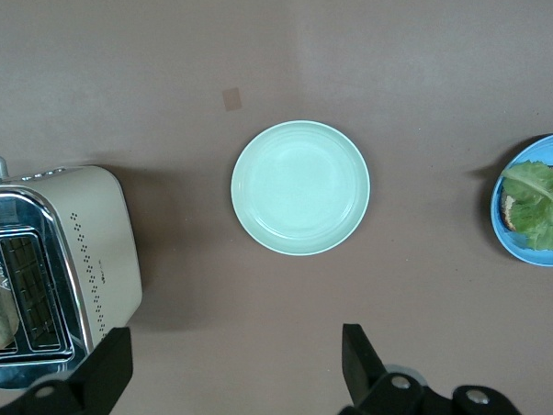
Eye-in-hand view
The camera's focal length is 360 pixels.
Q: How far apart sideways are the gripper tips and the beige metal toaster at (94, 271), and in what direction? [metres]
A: left: 0.193 metres
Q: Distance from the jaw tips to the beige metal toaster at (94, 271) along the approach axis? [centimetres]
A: about 26.1 centimetres
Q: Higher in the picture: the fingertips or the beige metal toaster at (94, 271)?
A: the beige metal toaster at (94, 271)
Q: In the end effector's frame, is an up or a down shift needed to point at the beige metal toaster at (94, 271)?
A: down
